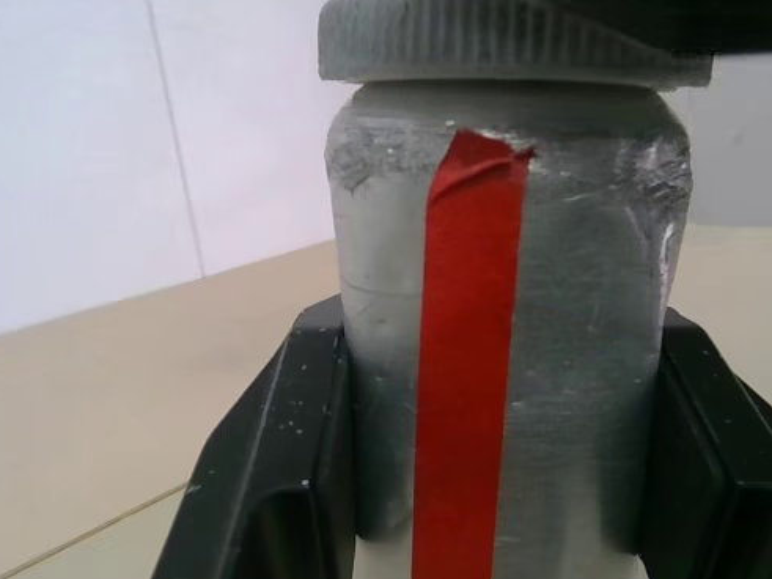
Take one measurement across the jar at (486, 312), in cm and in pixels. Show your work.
Actual size ~ 3.6 cm
Edge pixels: (345, 312), (662, 312)
Apparent size = 662 - 345 = 317 px
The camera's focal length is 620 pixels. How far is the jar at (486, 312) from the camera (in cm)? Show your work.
Distance from the camera = focal length * actual size / apparent size = 620 * 3.6 / 317 = 7.0 cm
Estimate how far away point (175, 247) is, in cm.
72.2
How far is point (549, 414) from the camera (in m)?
0.07
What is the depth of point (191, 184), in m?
0.73
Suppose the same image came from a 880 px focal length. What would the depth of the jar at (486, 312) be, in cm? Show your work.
Distance from the camera = focal length * actual size / apparent size = 880 * 3.6 / 317 = 10.0 cm
